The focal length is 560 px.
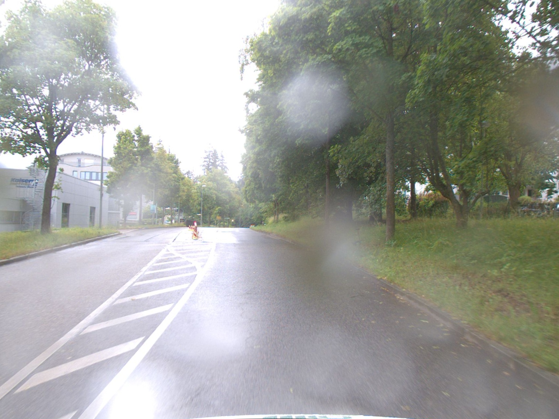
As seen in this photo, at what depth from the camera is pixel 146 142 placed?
57132 mm

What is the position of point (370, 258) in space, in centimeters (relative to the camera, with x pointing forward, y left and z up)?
(1470, -238, -121)

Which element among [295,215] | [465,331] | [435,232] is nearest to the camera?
[465,331]

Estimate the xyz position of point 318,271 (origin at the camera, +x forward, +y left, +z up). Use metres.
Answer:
(13.51, -0.94, -1.41)

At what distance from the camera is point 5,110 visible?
914 inches

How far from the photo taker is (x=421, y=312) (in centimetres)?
838

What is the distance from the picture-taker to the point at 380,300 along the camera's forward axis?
9354mm

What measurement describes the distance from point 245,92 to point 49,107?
30.7 feet

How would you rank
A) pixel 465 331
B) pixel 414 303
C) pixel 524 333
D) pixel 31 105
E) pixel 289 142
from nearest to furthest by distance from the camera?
pixel 524 333 → pixel 465 331 → pixel 414 303 → pixel 31 105 → pixel 289 142

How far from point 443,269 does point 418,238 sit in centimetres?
596

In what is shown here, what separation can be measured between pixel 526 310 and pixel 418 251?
7.14m

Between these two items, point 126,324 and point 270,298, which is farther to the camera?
point 270,298

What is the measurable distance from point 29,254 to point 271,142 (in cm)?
1425

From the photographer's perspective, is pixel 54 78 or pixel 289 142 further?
pixel 289 142

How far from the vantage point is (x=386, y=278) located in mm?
11558

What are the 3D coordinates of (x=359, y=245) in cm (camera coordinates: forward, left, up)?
(1849, -261, -111)

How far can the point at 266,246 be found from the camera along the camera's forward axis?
22.7m

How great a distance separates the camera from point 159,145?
62964 mm

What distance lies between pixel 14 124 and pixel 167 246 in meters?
9.95

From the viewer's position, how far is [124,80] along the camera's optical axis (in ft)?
75.4

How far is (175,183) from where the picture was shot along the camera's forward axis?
73.4 metres

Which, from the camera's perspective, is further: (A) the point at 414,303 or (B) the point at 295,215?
(B) the point at 295,215

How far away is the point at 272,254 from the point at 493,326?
12.4 m
